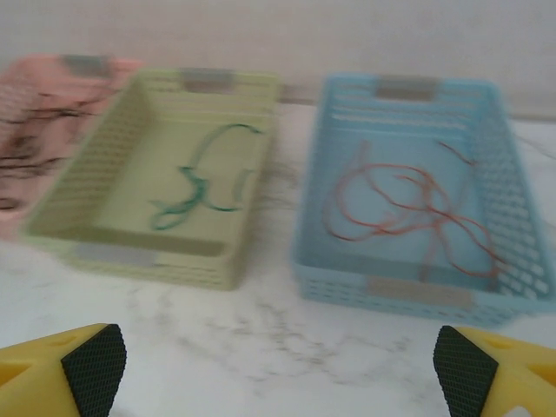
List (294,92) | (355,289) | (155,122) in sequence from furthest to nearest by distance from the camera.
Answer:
(294,92) → (155,122) → (355,289)

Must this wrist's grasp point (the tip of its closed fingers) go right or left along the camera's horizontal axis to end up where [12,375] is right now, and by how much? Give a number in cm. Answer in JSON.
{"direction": "left", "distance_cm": 5.7}

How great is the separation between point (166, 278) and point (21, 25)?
21.41 inches

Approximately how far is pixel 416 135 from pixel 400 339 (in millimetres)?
283

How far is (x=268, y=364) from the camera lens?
0.314 meters

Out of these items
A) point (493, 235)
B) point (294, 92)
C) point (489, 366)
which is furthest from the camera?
point (294, 92)

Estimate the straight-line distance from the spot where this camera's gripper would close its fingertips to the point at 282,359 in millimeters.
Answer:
244

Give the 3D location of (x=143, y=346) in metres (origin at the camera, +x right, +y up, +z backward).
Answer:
(-0.130, -0.131, -0.330)

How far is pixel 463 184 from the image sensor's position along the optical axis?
1.374 feet

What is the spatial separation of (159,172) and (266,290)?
0.228 metres

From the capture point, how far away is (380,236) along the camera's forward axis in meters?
0.383

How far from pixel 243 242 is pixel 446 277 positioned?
210 millimetres

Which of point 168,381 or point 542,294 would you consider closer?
point 542,294

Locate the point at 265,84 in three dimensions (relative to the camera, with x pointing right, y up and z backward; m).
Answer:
(-0.017, 0.171, -0.462)

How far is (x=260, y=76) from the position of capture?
45.5cm

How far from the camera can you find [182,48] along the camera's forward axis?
54.5cm

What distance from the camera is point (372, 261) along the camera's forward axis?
0.365m

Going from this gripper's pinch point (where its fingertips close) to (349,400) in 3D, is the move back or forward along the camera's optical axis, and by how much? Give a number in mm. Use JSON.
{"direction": "forward", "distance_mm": 198}

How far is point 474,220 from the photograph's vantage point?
38.6cm

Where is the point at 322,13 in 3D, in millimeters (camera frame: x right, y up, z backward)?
(60, 268, -461)

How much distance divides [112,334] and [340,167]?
39.3cm

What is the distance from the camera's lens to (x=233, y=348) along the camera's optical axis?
1.063 ft

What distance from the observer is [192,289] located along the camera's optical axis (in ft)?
1.192

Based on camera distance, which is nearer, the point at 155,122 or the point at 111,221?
the point at 111,221

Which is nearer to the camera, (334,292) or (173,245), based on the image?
(334,292)

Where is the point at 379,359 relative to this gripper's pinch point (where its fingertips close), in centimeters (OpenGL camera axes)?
(9.2, -9.9, -21.7)

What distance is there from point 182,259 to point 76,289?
0.166 metres
